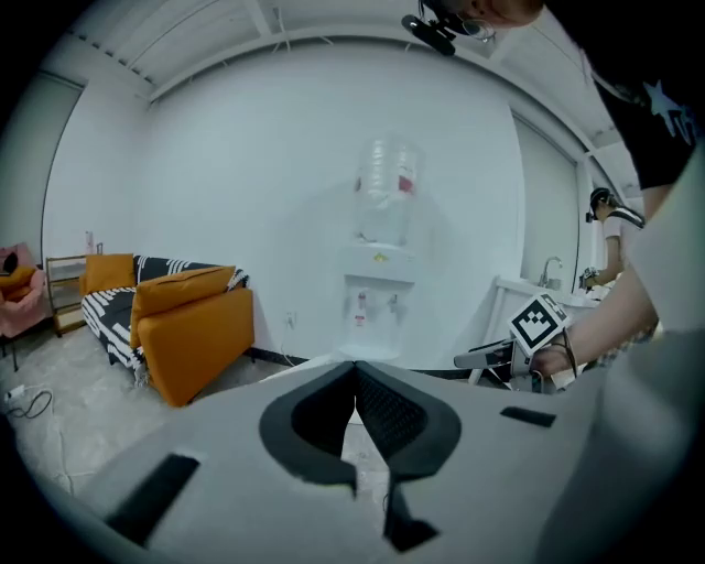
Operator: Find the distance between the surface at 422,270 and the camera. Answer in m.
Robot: roughly 0.923 m
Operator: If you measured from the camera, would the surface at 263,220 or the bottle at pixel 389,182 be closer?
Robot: the bottle at pixel 389,182
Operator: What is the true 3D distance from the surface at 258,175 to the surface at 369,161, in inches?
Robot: roughly 29.3 in
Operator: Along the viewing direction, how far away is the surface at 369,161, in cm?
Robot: roughly 57.0 cm
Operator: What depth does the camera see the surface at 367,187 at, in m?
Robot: roughly 0.578 m
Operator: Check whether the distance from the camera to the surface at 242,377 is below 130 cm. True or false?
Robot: true
